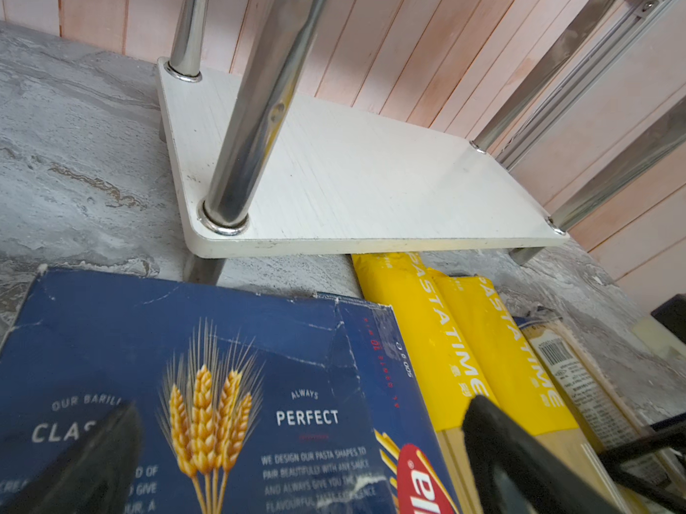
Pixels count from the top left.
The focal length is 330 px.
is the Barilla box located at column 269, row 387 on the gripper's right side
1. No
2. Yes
1
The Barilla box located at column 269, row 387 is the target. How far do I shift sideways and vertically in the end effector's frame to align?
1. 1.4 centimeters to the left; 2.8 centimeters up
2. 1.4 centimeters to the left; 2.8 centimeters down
2
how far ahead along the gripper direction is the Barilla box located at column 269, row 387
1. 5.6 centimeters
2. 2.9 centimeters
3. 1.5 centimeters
2
